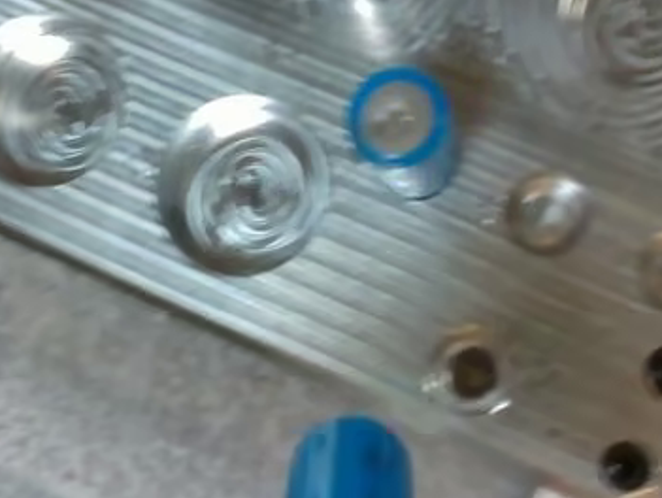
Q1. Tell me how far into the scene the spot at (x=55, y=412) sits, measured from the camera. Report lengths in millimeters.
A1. Roughly 321 millimeters

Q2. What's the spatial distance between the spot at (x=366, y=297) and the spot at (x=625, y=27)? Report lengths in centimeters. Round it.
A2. Roughly 8 centimeters

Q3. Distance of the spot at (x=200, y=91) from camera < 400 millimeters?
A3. Yes

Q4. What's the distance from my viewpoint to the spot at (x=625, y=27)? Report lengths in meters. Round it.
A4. Roughly 0.25 meters

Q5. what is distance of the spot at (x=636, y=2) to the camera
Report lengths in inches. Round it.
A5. Roughly 10 inches

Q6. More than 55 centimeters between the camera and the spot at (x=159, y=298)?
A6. No

